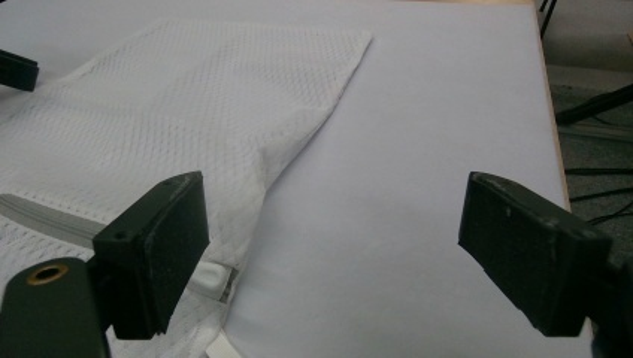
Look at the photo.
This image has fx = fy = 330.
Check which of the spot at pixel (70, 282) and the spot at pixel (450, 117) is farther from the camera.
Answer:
spot at pixel (450, 117)
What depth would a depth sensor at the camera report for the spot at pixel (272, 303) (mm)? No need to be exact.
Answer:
154
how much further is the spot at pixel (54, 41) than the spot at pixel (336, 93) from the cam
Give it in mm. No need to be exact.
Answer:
158
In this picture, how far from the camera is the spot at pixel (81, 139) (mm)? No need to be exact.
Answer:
261
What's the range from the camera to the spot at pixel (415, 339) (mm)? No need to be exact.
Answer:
136
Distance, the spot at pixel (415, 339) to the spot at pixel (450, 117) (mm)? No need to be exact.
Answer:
159
